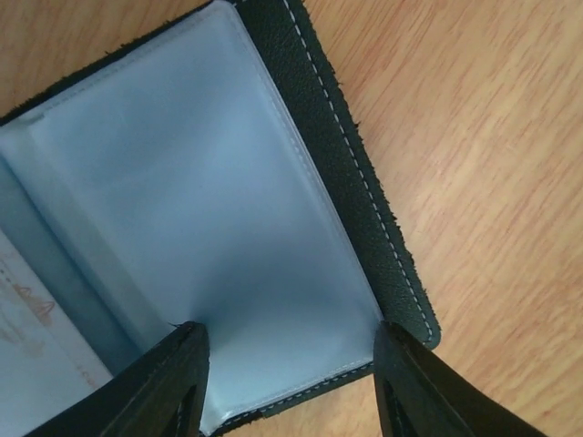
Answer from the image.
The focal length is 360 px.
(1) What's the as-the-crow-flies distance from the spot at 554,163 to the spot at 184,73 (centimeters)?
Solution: 9.3 cm
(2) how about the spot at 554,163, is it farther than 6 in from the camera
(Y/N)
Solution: N
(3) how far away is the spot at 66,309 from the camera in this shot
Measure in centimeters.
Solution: 8.5 cm
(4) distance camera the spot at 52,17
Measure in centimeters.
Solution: 7.9 cm
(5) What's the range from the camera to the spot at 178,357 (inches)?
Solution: 3.1 in
